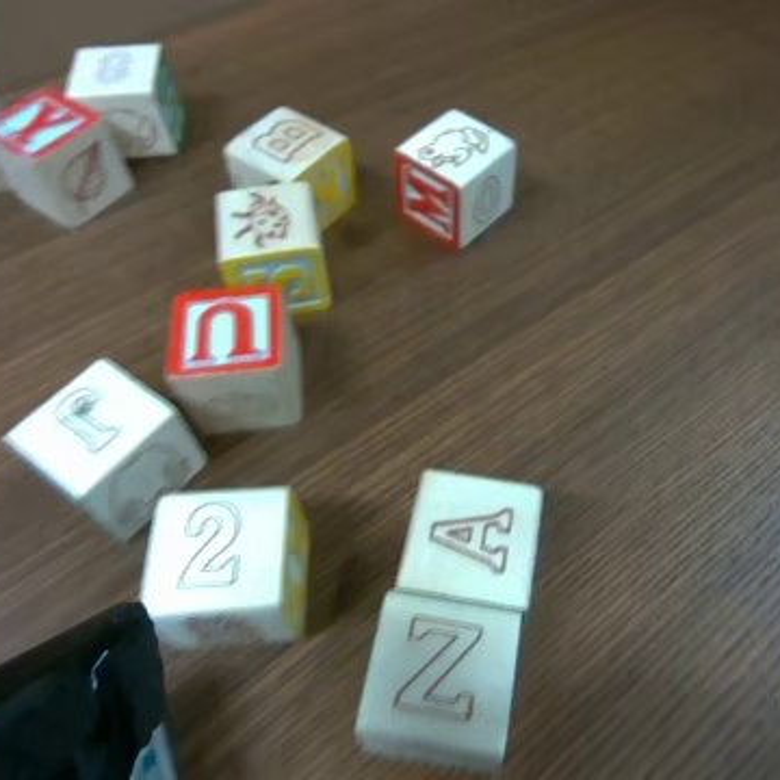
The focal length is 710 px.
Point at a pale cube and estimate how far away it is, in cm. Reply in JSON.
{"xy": [443, 659], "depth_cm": 14.6}
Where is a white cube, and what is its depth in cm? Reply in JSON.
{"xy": [107, 440], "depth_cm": 17.1}
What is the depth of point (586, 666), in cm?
17.6
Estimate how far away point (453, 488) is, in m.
0.17
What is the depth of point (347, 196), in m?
0.26
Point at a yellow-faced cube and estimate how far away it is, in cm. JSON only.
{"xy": [269, 252], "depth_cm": 21.0}
